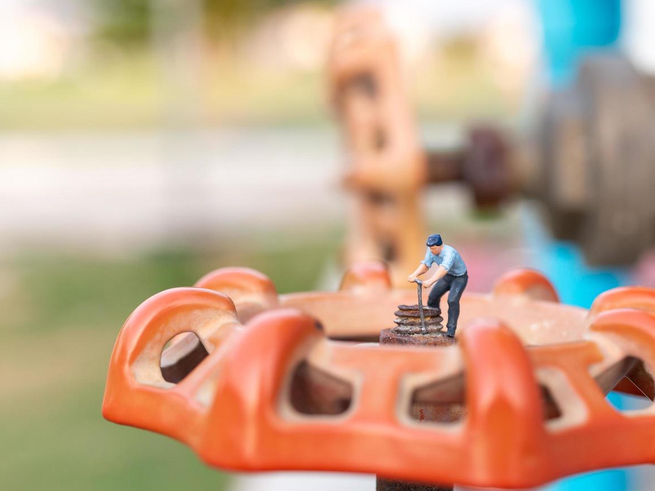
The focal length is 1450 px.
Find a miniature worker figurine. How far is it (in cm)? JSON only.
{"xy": [443, 277], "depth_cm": 25.0}
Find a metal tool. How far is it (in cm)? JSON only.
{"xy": [420, 305], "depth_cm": 24.2}
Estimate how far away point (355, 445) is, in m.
0.203
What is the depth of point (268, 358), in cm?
20.7
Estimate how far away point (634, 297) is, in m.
0.237
